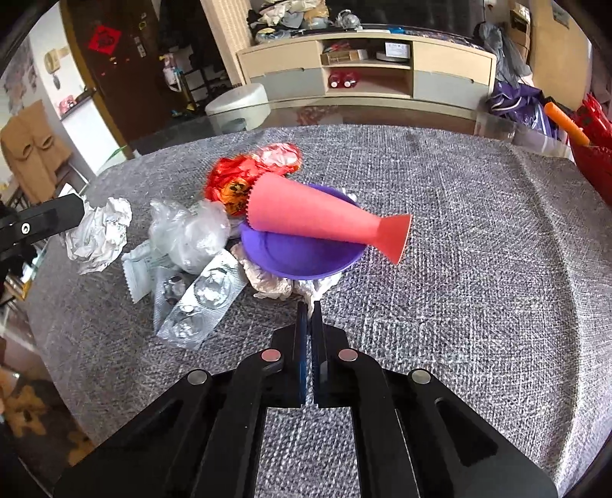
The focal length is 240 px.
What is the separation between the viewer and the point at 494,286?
113 millimetres

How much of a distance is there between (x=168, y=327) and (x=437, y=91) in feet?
4.730

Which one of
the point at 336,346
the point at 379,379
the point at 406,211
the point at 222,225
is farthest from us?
the point at 406,211

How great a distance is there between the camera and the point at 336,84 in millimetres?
1132

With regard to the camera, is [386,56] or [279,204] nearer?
[279,204]

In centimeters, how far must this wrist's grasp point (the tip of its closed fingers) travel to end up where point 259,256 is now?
4.4

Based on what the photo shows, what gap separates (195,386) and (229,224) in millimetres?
84

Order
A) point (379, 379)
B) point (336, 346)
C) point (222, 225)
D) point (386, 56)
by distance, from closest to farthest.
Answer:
point (379, 379)
point (336, 346)
point (222, 225)
point (386, 56)

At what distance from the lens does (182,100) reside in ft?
5.266

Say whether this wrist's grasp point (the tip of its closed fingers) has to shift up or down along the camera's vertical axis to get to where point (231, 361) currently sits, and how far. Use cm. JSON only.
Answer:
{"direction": "down", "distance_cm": 2.6}

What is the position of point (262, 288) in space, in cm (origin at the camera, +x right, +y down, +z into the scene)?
(-2.4, 2.0, 12.7)

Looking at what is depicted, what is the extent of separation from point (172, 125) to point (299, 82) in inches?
52.02

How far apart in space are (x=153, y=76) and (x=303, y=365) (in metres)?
2.555

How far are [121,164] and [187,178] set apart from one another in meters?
0.312

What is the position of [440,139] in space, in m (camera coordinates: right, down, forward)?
(0.149, -0.124, 0.207)

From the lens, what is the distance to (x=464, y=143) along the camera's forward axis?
0.657 ft

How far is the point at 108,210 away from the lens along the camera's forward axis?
0.100 metres

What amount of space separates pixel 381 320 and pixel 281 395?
0.075 meters

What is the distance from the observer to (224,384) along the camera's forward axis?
2.66 inches

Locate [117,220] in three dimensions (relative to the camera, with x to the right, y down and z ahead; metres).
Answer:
(-0.109, -0.018, 0.103)

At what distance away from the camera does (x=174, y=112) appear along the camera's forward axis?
1744mm

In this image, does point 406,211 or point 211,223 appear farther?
point 406,211

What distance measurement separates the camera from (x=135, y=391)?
0.111 metres

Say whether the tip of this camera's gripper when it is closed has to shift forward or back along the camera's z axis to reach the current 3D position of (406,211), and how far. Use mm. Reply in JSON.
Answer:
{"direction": "forward", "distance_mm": 30}

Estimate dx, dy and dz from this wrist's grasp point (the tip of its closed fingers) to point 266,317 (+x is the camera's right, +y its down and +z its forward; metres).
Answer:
(-0.024, 0.002, 0.004)

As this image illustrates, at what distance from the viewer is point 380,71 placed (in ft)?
3.512

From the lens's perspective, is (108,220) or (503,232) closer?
(108,220)
